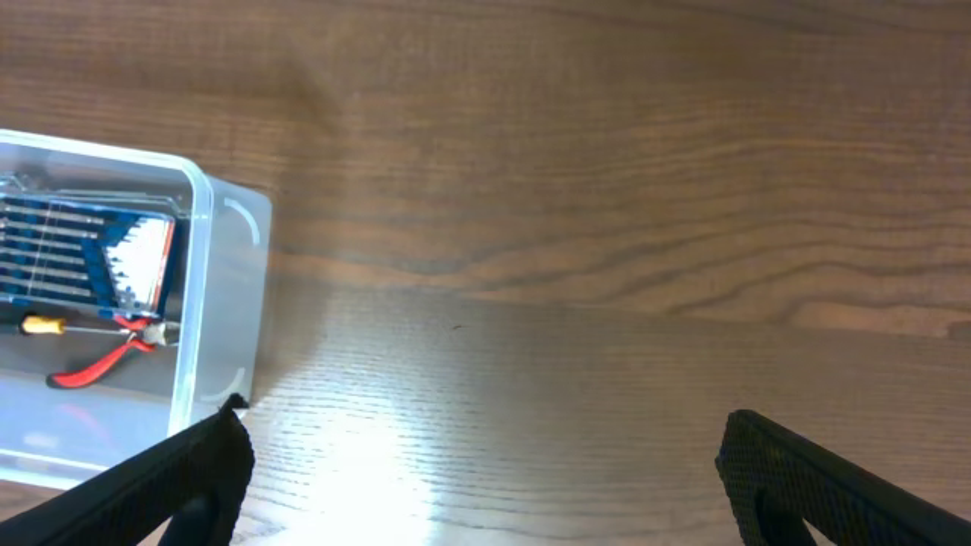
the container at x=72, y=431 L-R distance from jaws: 30.9 cm to the left
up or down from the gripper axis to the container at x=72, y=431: down
